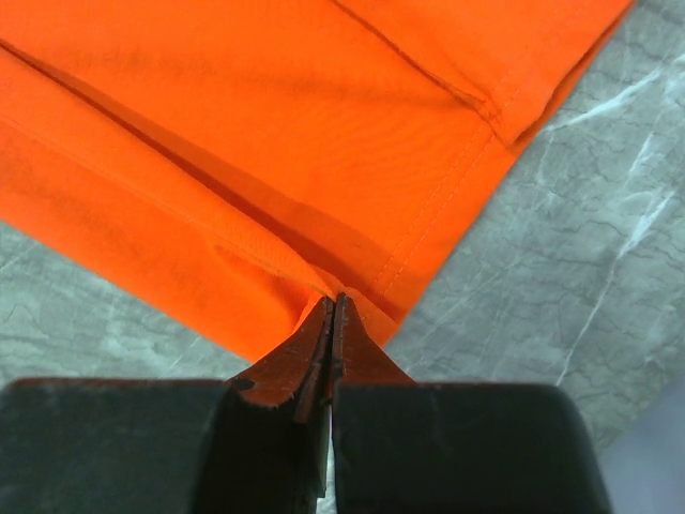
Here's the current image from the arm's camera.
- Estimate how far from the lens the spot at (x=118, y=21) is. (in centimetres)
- It's roughly 14.6 centimetres from the lens.
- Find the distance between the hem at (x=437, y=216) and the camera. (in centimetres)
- 16.4 centimetres or so.
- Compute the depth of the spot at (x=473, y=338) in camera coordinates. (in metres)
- Depth: 0.183 metres.
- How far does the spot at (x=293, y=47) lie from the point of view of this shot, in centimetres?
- Maybe 14.8 centimetres.
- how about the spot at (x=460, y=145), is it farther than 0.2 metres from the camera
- nope
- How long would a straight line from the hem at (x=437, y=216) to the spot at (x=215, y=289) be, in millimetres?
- Around 94 millimetres, point to point.
